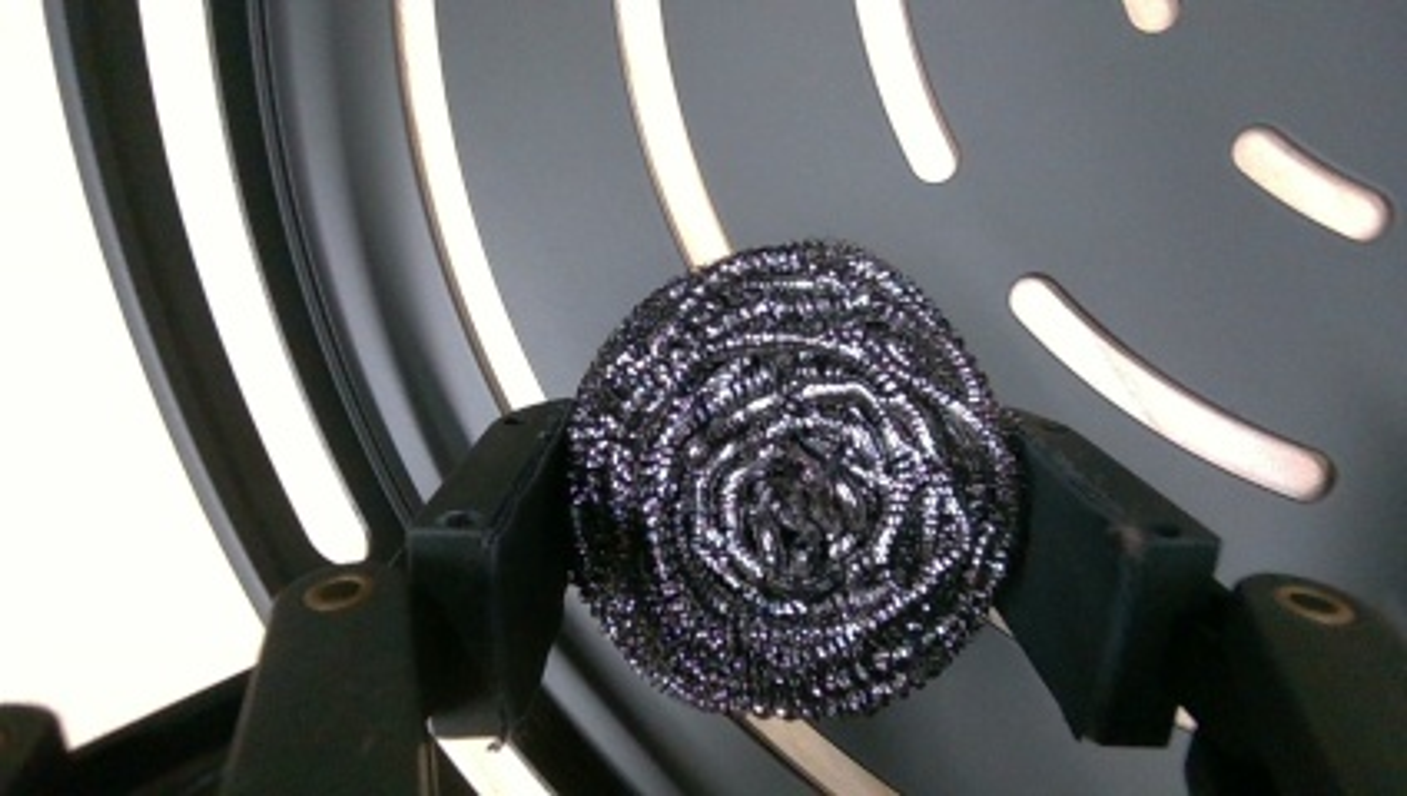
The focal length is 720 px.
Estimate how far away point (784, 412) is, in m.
0.071
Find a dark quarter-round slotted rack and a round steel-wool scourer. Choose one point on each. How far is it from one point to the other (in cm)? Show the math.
Dark quarter-round slotted rack: at (1136, 220), depth ≈ 11.6 cm
Round steel-wool scourer: at (798, 479), depth ≈ 7.1 cm
Offset in the image plane ≈ 7.1 cm
Depth offset = 11.6 − 7.1 = 4.5 cm
Distance = √(offset in the image plane² + depth offset²) = √(7.1² + 4.5²) = 8.4 cm
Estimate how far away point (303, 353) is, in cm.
13.3
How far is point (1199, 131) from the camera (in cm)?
11.4
